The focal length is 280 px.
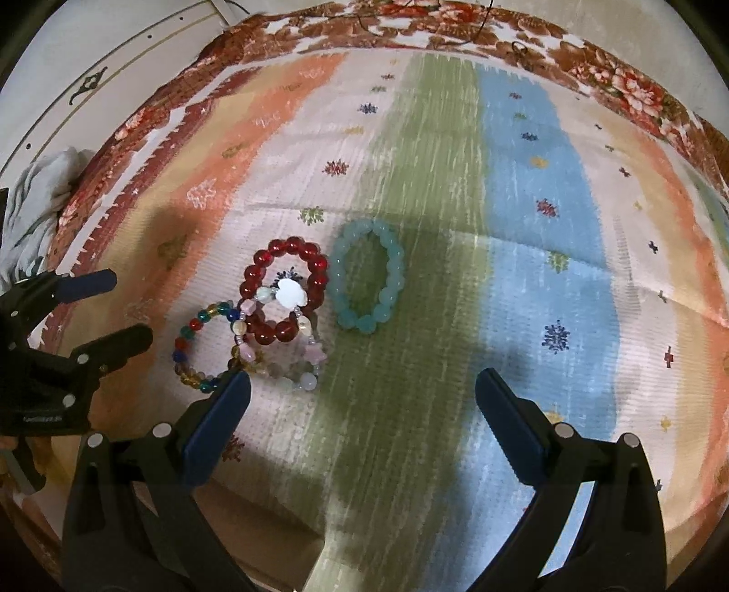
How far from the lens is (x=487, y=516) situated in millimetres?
111

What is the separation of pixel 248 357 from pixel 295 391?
0.120 ft

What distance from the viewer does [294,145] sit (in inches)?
9.94

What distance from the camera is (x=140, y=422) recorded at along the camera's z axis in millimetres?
144

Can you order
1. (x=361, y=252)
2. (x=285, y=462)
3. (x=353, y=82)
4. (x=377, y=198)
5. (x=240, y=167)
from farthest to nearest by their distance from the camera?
(x=353, y=82) > (x=240, y=167) > (x=377, y=198) > (x=361, y=252) > (x=285, y=462)

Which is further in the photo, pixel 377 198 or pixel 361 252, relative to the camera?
pixel 377 198

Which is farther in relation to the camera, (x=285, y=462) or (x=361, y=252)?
(x=361, y=252)

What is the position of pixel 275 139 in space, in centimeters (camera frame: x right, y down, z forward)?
(-9.7, -17.0, 26.2)

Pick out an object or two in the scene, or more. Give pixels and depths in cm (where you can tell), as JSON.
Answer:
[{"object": "crumpled grey cloth", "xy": [41, 201]}, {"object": "striped cloth", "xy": [524, 228], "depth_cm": 19.0}, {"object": "dark red bracelet", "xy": [316, 280]}, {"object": "white charm", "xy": [291, 293], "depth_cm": 16.4}, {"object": "light blue bracelet", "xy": [367, 280]}]

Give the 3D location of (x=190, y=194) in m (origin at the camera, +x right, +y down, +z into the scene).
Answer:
(-0.185, -0.106, 0.242)

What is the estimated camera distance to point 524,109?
0.267m

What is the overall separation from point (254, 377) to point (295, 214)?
0.127 meters

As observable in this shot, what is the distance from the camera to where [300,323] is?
0.563 ft

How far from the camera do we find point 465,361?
0.509ft

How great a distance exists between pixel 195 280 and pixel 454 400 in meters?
0.206

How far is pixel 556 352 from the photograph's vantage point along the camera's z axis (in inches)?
5.87

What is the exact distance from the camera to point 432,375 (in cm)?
15.4

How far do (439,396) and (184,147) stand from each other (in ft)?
1.402
